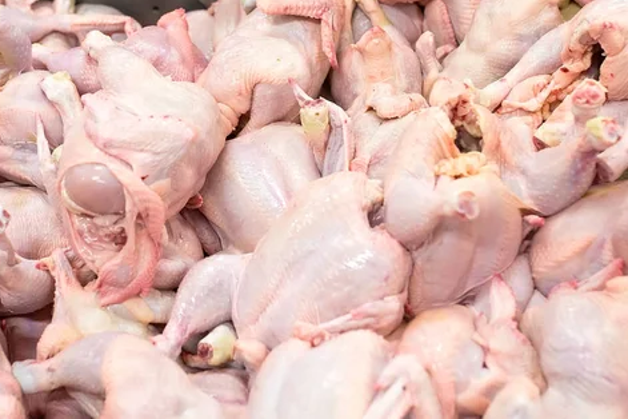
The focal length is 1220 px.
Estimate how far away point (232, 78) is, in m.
1.23
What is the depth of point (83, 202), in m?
1.09
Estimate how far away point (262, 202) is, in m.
1.16
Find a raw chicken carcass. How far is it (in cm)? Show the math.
Pixel: (131, 168)
Edge pixels: (102, 302), (152, 67)
Size in the image = √((152 − 102)² + (302 − 67)²) = 240 px
Real size ≈ 22.0 cm
Distance from the camera = focal length × real size ÷ size in the image = 1220 × 22.0 ÷ 240 = 111.8 cm
